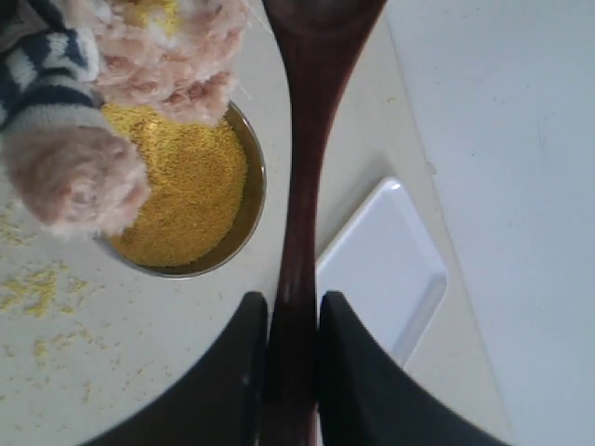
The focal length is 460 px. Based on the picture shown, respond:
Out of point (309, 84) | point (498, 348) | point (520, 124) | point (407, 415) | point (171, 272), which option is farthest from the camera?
point (498, 348)

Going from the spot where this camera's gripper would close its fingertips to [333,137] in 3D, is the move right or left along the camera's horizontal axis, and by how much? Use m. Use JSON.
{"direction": "right", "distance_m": 0.042}

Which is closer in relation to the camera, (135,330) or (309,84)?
(309,84)

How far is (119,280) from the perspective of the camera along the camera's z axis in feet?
1.151

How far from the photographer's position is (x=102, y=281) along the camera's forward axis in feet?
1.124

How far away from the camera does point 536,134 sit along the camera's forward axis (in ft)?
1.661

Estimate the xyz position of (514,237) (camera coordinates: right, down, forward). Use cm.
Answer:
(27.7, 4.3, 58.3)

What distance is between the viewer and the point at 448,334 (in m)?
0.642

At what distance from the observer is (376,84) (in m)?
0.556

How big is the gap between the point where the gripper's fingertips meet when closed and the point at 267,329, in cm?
2.2

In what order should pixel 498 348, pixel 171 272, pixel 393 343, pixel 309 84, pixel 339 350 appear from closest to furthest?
pixel 339 350, pixel 309 84, pixel 171 272, pixel 393 343, pixel 498 348

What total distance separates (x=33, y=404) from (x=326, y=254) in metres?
0.283

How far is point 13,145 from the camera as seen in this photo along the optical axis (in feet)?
0.587

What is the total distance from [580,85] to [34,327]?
51.8 centimetres

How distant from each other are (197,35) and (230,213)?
169 millimetres

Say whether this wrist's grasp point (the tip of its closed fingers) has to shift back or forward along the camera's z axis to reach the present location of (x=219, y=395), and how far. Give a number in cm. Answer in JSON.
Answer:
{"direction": "back", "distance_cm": 4.8}

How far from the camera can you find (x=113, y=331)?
13.68 inches

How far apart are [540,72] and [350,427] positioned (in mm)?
503

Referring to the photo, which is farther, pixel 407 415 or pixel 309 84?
pixel 309 84

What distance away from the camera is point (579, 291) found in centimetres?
55.2

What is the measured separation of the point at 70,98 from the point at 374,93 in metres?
0.420

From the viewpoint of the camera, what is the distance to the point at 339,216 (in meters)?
0.510

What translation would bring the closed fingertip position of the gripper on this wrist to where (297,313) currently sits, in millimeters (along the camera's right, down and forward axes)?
(1, -7, -18)

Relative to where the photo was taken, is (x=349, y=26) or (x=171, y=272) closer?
(x=349, y=26)

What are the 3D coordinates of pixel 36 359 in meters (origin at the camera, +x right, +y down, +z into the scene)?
(-0.176, 0.106, 0.314)

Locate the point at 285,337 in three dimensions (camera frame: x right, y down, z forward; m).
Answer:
(-0.002, 0.030, 0.101)

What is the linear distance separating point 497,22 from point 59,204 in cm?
47.2
